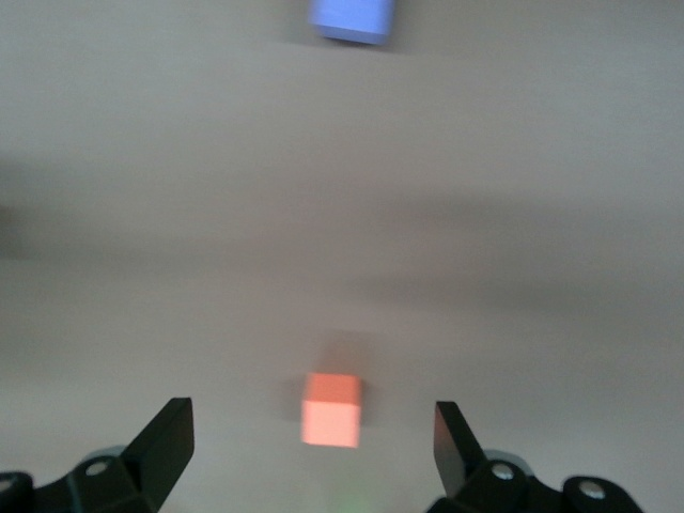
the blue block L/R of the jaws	right
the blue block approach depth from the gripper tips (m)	0.218
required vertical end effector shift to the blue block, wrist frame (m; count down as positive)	-0.240
